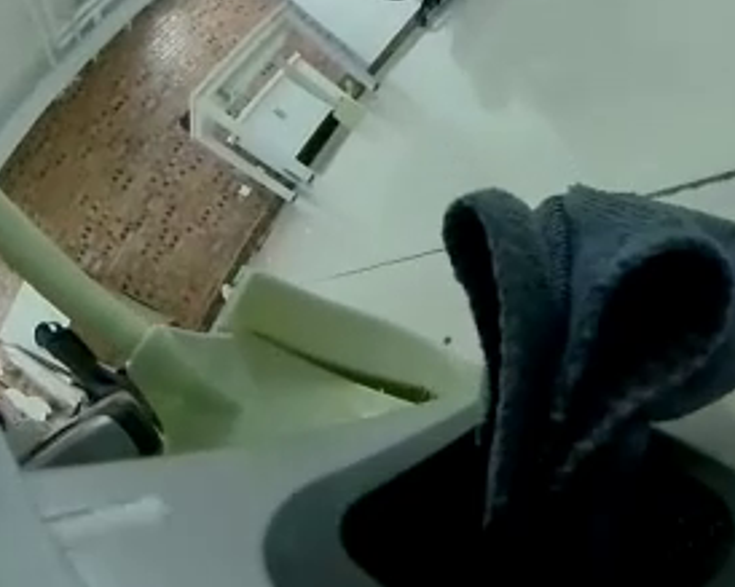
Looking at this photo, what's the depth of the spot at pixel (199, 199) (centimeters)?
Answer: 404.5
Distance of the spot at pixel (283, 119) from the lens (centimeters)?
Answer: 386.6
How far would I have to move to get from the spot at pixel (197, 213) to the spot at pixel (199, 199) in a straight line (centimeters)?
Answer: 12.8
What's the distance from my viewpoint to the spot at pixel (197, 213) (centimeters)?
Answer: 403.5
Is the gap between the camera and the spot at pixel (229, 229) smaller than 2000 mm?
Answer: No
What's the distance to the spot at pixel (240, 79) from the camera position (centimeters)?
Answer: 215.4
